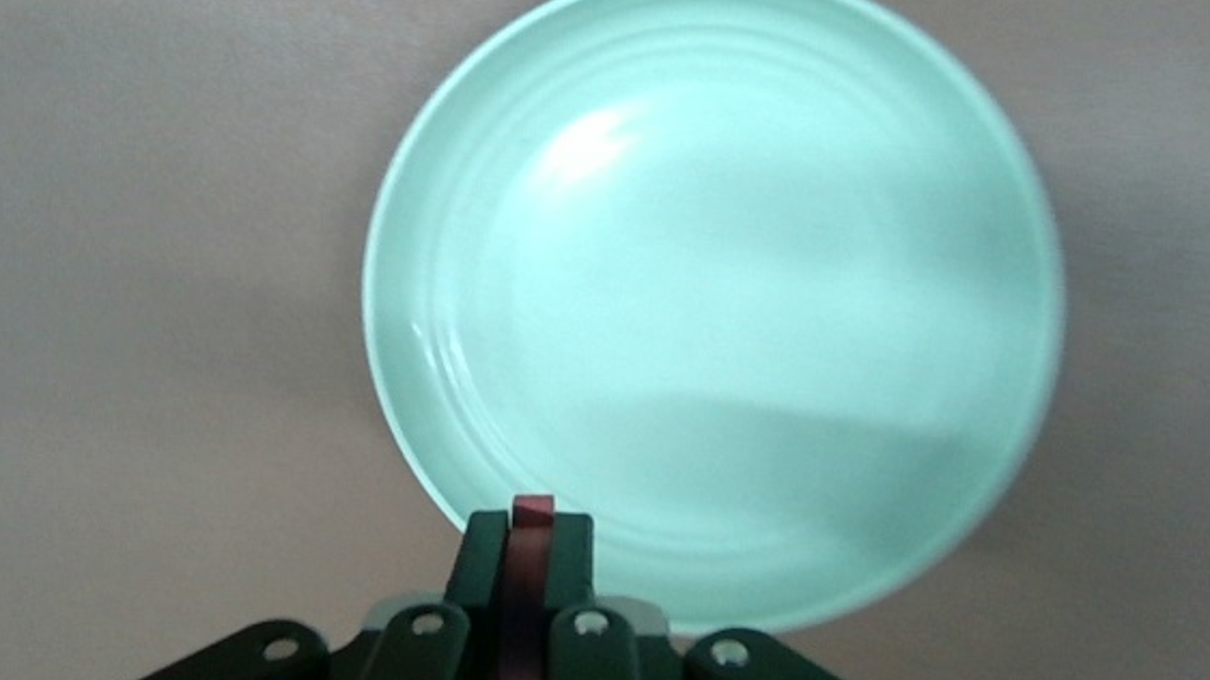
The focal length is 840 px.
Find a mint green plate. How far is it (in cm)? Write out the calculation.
Position in the image: (715, 274)
Edges: (406, 139), (1031, 439)
Span in pixels = √((1031 − 406)² + (439 − 139)²) = 693 px
Actual span ≈ 19.8 cm
Distance = focal length × actual span ÷ span in pixels = 840 × 19.8 ÷ 693 = 24.0 cm
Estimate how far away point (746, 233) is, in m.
0.258
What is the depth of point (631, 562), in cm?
27.2
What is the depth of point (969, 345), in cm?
24.6
